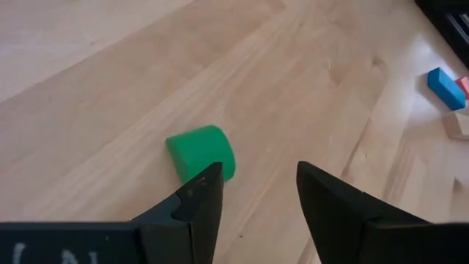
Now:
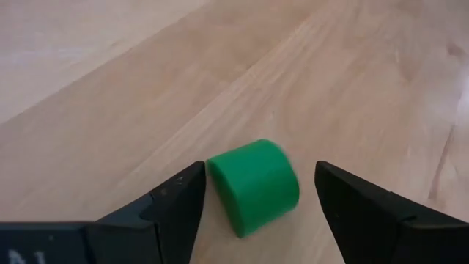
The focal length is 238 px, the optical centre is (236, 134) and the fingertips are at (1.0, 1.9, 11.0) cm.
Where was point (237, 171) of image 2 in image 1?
[188, 148]
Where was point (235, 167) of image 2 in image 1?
[189, 146]
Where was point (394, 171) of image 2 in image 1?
[319, 152]
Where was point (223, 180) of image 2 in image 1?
[178, 154]
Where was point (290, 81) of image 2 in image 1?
[239, 79]
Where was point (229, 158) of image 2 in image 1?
[183, 139]
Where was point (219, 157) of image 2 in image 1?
[176, 137]
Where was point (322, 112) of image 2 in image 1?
[263, 105]
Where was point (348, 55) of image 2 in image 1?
[290, 61]
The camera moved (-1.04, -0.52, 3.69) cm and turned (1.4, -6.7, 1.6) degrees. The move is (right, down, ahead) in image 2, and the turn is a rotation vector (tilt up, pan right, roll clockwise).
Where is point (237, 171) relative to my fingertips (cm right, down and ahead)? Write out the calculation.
Match in image 1: (188, 148)
Lens distortion: small
Corrected for the turn = (188, 148) rotated by (-1.4, 6.7, -1.6) degrees = (217, 155)
Shift in x = 217 − 237 = -20 px
Pixels from centre = 217 − 236 = -19 px
Depth = (focal length × move right − pixels from centre × move ahead) / shift = (238 × (-1.04) − (-19) × 3.69) / (-20) = (-247.52 − (-70.11)) / (-20) = -177.41 / (-20) = 8.9 cm
Right of the camera = (x − centre x) × depth / focal length = (237 − 236) × 8.9 / 238 = 0.0 cm
Down from the camera = (y − centre y) × depth / focal length = (171 − 134) × 8.9 / 238 = 1.4 cm
From the fingertips = (right, down, depth) − fingertips = (0.0, 1.4, 8.9) − (1.0, 1.9, 11.0) = (-1.0, -0.5, -2.1) cm
Between the fingers? maybe
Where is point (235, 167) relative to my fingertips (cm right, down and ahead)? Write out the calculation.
Match in image 1: (189, 146)
Lens distortion: small
Corrected for the turn = (189, 146) rotated by (-1.4, 6.7, -1.6) degrees = (218, 153)
Shift in x = 218 − 235 = -17 px
Pixels from centre = 218 − 236 = -18 px
Depth = (focal length × move right − pixels from centre × move ahead) / shift = (238 × (-1.04) − (-18) × 3.69) / (-17) = (-247.52 − (-66.42)) / (-17) = -181.1 / (-17) = 10.7 cm
Right of the camera = (x − centre x) × depth / focal length = (235 − 236) × 10.7 / 238 = 0.0 cm
Down from the camera = (y − centre y) × depth / focal length = (167 − 134) × 10.7 / 238 = 1.5 cm
From the fingertips = (right, down, depth) − fingertips = (0.0, 1.5, 10.7) − (1.0, 1.9, 11.0) = (-1.0, -0.4, -0.3) cm
Between the fingers? yes
